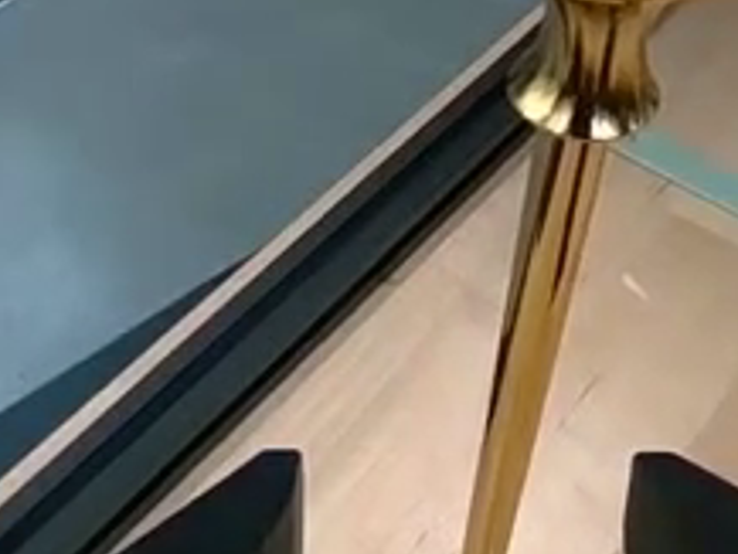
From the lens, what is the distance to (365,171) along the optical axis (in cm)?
34.3

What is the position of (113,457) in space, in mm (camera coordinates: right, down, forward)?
(-64, 46, 276)

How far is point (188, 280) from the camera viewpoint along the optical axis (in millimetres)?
1402

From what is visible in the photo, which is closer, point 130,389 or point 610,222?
point 130,389

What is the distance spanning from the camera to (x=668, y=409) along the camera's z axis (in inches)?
11.97

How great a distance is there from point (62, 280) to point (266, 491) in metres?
1.36

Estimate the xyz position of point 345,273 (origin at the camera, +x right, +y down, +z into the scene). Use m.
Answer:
(-0.007, -0.001, 0.319)

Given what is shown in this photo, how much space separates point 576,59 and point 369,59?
163.9cm

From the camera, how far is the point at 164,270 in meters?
1.42

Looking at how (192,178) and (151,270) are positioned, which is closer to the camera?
(151,270)

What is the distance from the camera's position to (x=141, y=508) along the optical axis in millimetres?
277

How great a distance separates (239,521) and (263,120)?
1.54 meters

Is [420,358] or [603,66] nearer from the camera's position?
[603,66]

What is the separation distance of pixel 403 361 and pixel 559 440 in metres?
0.05

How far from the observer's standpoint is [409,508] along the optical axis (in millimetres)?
283

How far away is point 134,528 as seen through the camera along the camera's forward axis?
27.9 cm

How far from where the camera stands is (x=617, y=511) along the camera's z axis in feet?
0.93

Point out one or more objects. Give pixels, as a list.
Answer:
- thin stem (539, 395)
